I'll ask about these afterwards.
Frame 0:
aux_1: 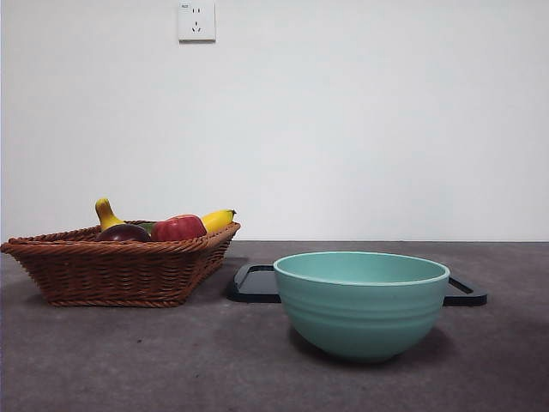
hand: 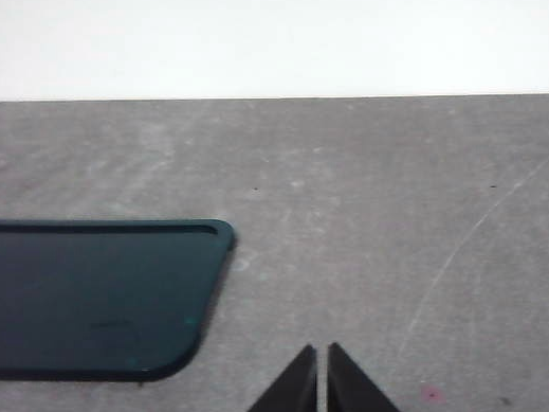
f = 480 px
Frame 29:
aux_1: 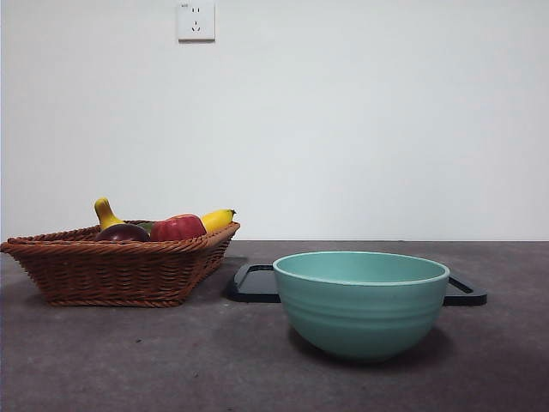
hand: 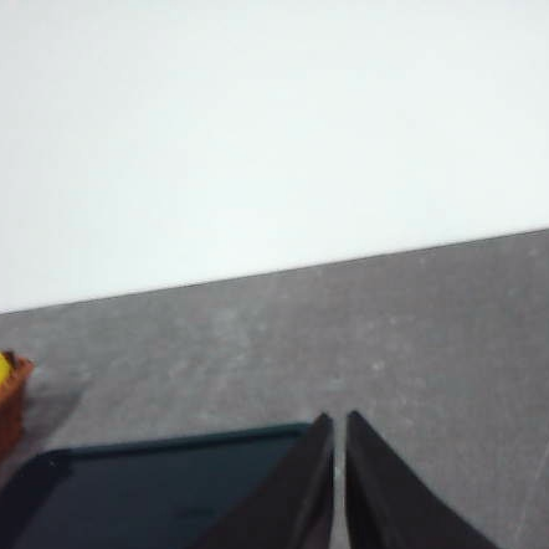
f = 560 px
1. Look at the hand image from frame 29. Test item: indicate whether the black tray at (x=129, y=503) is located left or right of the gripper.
Left
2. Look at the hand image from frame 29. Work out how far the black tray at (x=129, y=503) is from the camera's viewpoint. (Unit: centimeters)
42.2 centimetres
